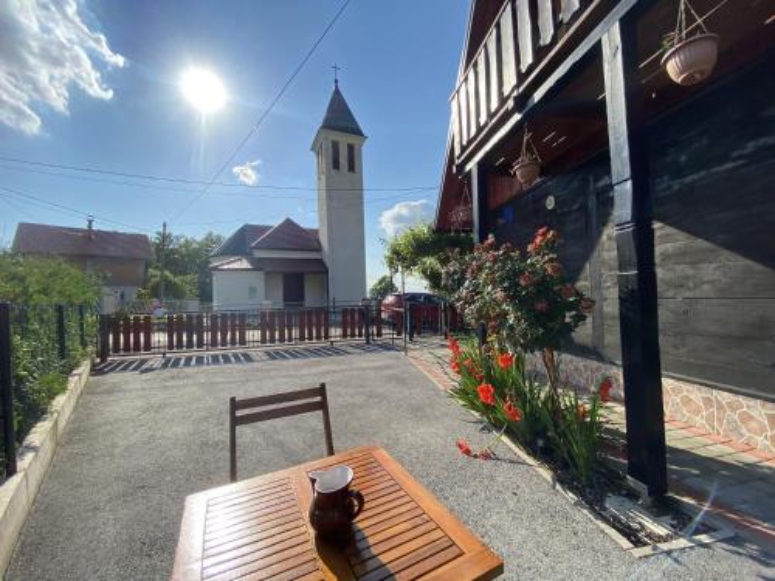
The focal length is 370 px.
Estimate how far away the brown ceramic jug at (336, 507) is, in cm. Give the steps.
Opposite edges: (337, 464), (337, 541)
Physical span ≈ 26.1 cm
Span in pixels = 541 - 464 = 77 px
Distance = focal length · physical span / span in pixels = 370 · 26.1 / 77 = 125.4 cm
